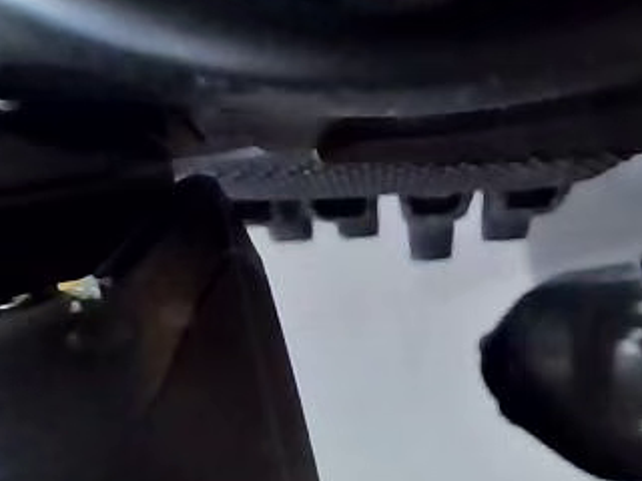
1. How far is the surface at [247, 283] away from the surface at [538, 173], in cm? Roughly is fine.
4 cm
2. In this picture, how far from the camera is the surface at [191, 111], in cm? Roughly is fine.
7 cm
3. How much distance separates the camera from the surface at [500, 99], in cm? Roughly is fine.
6 cm
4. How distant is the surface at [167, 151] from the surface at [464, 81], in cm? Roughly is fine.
3 cm
